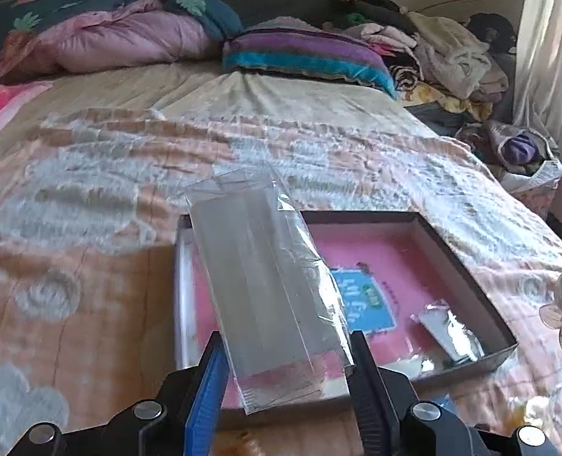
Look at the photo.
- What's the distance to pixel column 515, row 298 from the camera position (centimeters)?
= 38.7
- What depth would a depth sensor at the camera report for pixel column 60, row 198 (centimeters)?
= 42.8
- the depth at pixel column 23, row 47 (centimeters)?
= 84.3
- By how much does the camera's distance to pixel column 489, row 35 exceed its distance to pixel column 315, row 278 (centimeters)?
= 151.3
